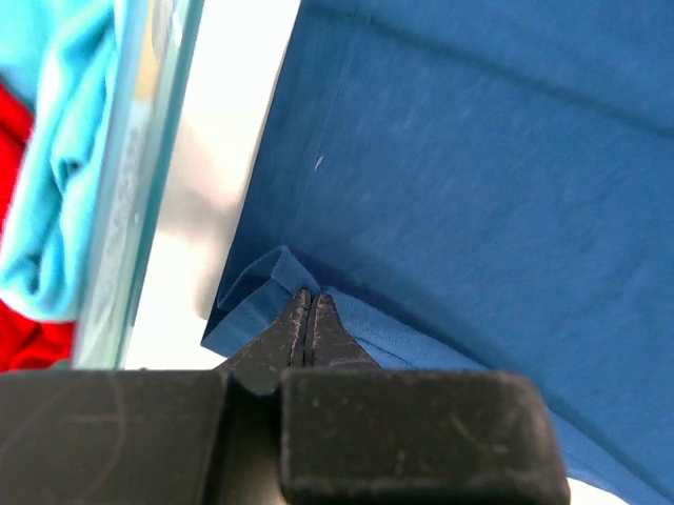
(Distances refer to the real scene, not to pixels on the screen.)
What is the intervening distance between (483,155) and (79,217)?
15.6cm

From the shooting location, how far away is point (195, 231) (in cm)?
19.0

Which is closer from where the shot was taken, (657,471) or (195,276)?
(195,276)

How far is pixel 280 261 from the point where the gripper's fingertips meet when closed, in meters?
0.03

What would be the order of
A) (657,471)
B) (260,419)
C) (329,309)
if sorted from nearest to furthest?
(260,419), (329,309), (657,471)

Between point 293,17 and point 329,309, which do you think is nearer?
point 329,309

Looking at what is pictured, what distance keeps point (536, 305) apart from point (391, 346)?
0.254 feet

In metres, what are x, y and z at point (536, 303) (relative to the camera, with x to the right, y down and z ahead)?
(0.105, 0.024, 0.208)

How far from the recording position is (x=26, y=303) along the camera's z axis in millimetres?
102

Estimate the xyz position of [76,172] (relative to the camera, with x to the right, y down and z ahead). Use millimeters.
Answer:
(-67, -22, 108)

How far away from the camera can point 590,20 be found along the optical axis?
163 millimetres

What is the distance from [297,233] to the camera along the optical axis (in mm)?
191

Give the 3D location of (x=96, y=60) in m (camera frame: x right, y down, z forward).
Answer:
(-0.064, -0.054, 0.112)

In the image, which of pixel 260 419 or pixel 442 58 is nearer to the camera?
pixel 260 419

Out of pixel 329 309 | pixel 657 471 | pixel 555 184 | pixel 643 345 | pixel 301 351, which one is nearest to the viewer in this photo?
pixel 301 351

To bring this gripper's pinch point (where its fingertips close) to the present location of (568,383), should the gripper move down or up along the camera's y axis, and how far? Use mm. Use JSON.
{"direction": "down", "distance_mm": 53}

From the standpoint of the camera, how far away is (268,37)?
163mm

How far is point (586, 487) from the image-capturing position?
0.25 metres

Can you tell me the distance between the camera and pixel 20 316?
0.460 feet

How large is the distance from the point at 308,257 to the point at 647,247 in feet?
0.54

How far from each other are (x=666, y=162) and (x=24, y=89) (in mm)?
255

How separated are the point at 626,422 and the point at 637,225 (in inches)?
4.76

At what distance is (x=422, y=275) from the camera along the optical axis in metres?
0.20

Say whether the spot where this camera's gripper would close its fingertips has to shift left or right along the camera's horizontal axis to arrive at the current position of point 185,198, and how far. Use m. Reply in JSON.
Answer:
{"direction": "left", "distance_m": 0.059}

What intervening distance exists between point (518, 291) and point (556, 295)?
0.78 inches

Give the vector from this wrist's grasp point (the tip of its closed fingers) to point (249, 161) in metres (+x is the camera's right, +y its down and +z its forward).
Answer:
(-0.029, -0.058, 0.030)

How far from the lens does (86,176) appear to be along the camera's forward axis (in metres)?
0.11
